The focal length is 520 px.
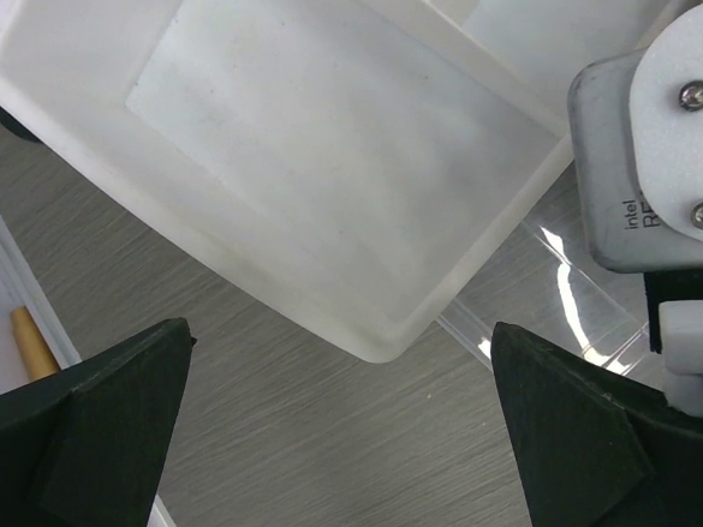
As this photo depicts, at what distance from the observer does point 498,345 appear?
0.143 meters

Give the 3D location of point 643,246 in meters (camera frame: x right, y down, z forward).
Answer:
(0.053, -0.003, 0.095)

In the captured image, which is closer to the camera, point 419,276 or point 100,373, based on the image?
point 100,373

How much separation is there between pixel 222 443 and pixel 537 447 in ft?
1.283

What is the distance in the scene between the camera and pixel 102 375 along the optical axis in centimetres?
9.7

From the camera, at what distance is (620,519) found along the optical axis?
0.261ft

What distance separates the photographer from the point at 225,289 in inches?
17.40

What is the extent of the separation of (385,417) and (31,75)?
336 millimetres

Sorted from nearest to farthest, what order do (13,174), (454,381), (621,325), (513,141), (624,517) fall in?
(624,517) < (513,141) < (621,325) < (454,381) < (13,174)

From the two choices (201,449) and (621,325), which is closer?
(621,325)

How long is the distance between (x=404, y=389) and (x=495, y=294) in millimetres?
103

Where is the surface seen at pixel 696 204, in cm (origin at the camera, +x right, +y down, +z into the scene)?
(5.8, -1.0, 8.8)

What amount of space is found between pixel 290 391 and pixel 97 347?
19.2cm

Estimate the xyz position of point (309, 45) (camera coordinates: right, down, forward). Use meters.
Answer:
(-0.016, -0.083, 0.198)

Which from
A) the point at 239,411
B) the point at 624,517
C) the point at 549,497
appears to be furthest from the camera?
the point at 239,411

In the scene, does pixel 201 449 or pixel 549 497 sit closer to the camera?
pixel 549 497

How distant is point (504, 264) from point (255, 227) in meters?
0.235

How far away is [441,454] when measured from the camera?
406mm

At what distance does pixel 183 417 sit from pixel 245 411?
6.2cm

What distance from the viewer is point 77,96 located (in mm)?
183

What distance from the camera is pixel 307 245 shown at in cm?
20.6

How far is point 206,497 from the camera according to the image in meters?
0.462

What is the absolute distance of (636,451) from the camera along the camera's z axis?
75 mm
